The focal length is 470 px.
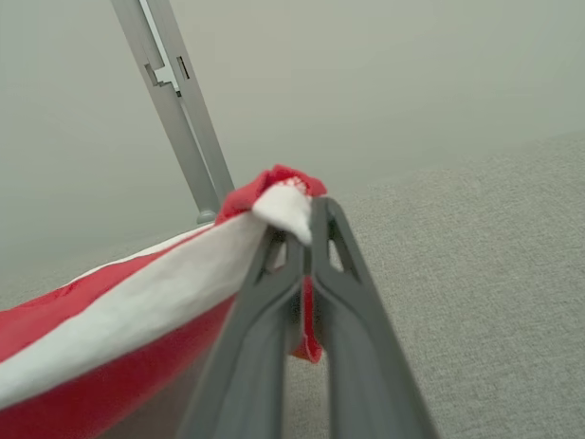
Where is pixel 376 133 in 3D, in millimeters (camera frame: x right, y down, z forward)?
(138, -140, 751)

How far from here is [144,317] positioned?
123mm

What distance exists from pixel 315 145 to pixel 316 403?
546mm

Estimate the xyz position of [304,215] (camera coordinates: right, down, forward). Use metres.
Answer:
(0.003, -0.001, 0.105)

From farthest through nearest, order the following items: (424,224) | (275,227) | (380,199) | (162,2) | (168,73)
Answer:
1. (168,73)
2. (162,2)
3. (380,199)
4. (424,224)
5. (275,227)

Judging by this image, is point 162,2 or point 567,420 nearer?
point 567,420

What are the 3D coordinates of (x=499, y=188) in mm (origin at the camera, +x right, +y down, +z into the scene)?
(178, -27, 402)

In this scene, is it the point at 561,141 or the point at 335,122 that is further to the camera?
the point at 335,122

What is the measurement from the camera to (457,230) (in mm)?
361

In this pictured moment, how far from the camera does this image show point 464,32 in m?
0.68

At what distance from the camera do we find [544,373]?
242 millimetres

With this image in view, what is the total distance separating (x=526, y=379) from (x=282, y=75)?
0.57 meters

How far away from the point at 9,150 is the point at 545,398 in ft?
2.68

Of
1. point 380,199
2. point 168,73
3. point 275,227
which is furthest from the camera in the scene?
point 168,73

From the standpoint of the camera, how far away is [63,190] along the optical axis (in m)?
0.80

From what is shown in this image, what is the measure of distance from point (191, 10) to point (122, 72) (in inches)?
5.77

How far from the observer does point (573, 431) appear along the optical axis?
0.22m

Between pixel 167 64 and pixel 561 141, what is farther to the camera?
pixel 167 64

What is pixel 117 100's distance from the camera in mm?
725

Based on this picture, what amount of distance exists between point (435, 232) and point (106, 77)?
57.4 cm

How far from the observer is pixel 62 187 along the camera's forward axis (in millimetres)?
794

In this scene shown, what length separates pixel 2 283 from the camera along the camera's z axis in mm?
495

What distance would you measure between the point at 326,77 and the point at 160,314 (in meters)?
0.64
